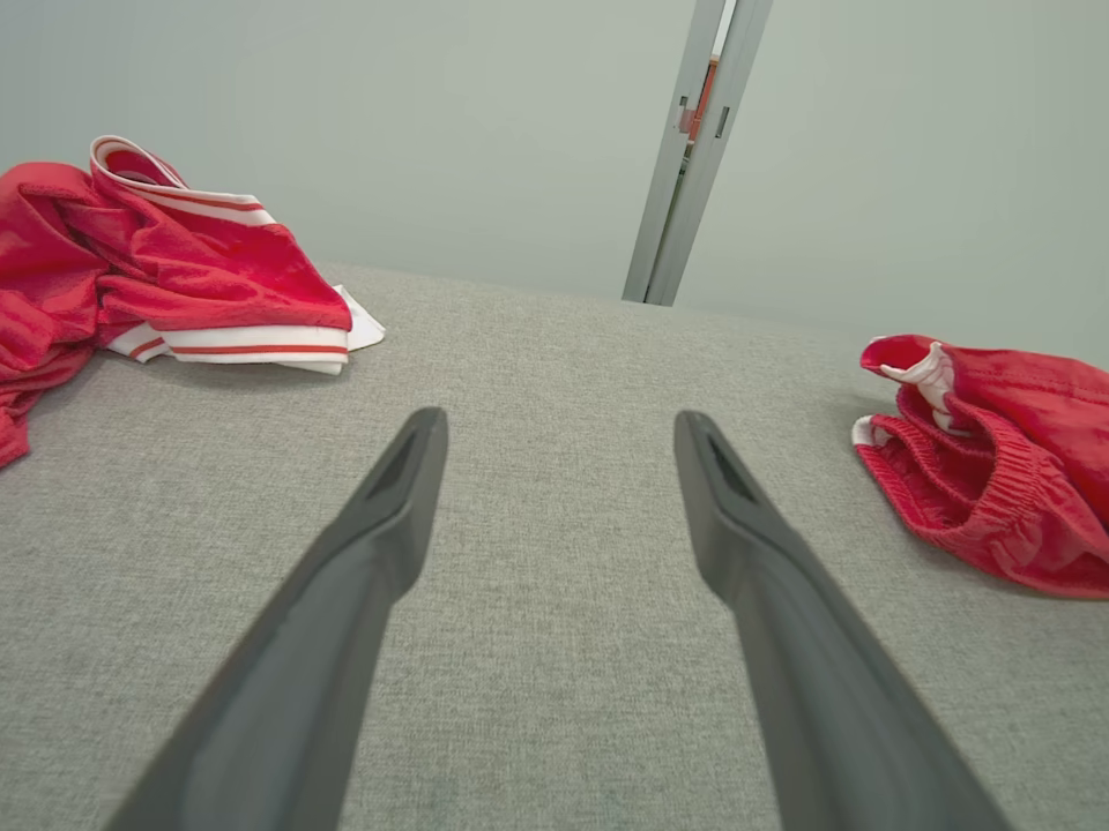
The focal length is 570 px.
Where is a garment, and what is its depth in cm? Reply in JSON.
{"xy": [1028, 463], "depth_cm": 23.6}
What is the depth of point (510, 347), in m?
0.36
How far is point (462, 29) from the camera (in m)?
0.61
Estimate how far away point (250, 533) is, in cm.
21.6
